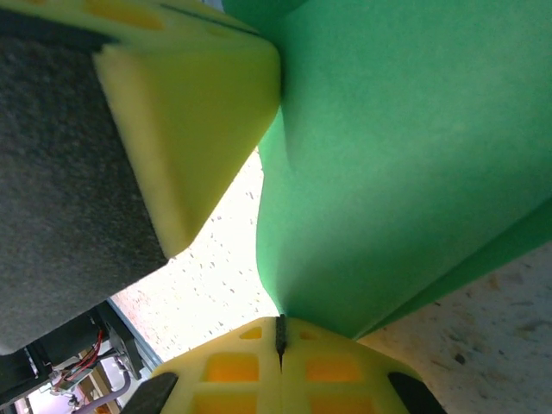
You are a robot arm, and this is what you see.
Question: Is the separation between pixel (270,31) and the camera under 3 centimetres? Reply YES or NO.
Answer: NO

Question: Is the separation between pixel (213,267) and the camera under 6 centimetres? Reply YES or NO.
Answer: NO

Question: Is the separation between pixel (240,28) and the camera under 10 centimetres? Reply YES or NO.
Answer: YES

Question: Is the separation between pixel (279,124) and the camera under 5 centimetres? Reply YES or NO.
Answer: NO

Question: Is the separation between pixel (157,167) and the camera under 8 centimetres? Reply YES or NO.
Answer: YES

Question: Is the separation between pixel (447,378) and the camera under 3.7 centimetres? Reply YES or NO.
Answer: NO

